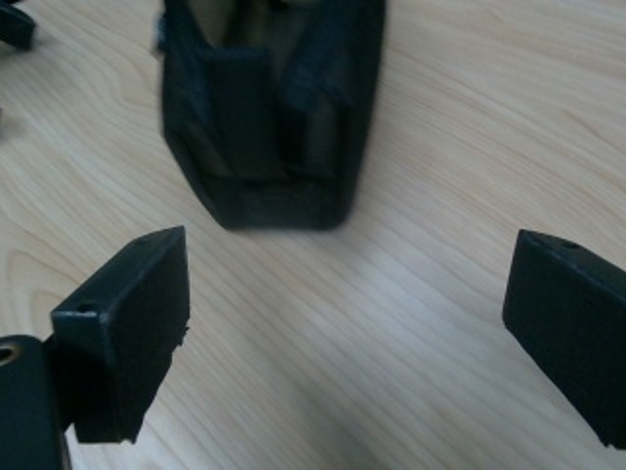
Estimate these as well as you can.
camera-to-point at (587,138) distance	19.1 centimetres
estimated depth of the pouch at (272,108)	12.0 centimetres
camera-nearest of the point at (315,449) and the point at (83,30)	the point at (315,449)
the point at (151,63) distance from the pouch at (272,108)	18.6 centimetres
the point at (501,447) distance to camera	12.4 centimetres
